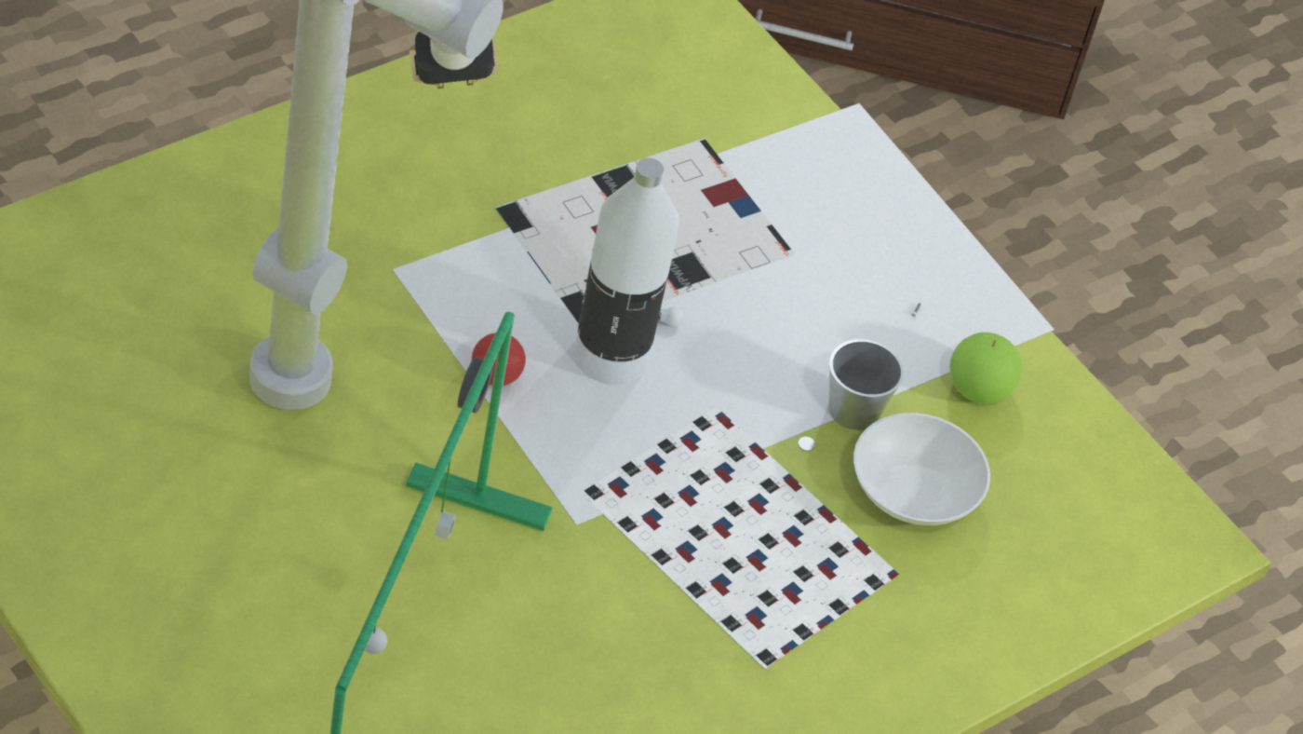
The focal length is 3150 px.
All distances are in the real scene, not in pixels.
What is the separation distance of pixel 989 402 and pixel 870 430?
0.167m

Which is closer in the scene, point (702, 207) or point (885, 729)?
point (885, 729)

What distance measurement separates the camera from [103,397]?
11.412ft

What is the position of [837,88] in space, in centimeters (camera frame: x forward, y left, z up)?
(493.4, -29.1, 43.6)

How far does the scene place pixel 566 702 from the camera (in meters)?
3.302

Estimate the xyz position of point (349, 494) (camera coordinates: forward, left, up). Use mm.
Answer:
(3440, 330, -139)

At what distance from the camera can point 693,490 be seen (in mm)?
3512

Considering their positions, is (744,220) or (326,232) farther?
(744,220)

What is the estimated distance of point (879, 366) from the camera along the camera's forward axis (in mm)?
3607

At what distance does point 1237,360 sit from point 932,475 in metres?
1.243

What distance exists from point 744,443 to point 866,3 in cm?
145.7

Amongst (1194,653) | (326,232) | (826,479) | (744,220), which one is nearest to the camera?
(326,232)

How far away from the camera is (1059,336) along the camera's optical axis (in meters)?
4.657

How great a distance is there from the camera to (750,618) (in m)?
3.407

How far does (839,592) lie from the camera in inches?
135.73

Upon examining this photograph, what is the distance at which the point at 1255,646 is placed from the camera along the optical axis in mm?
4329

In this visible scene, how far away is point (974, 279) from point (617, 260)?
54.6cm
